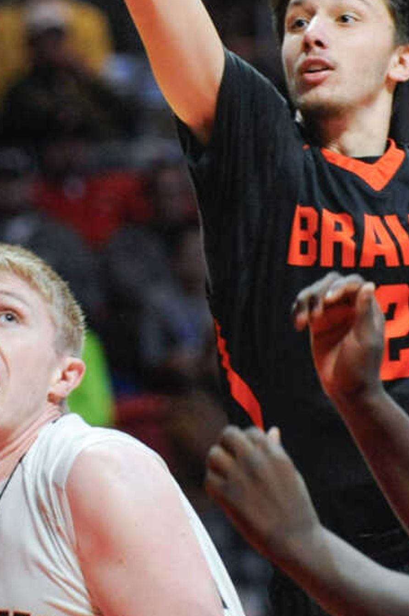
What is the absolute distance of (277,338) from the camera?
762 cm

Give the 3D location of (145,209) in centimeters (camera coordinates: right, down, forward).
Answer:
(-31, -52, 1982)

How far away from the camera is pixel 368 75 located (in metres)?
8.16

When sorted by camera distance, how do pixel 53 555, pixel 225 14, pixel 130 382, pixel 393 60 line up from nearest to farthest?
pixel 53 555
pixel 393 60
pixel 130 382
pixel 225 14

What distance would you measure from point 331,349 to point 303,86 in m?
2.23

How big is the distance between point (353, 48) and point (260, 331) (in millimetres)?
820

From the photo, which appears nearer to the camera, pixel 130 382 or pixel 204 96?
pixel 204 96

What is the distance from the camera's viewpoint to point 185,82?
7.62 metres

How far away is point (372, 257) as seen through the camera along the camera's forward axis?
302 inches

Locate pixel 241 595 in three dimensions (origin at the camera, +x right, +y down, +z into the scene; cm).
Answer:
(15, 116, 1513)

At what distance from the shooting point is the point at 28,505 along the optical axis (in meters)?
7.00

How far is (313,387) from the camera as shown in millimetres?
7537

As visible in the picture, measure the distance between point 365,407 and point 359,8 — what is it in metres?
2.52

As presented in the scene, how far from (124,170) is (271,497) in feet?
48.4

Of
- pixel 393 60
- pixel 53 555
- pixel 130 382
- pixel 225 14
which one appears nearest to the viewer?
pixel 53 555

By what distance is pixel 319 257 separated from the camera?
7688mm

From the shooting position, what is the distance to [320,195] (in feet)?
25.6

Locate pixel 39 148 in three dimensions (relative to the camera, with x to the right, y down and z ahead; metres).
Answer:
(-0.87, -0.84, 19.73)

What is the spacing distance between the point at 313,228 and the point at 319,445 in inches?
19.1

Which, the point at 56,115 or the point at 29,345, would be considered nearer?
the point at 29,345

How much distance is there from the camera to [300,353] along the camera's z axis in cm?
758

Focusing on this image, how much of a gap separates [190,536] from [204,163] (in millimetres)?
1351
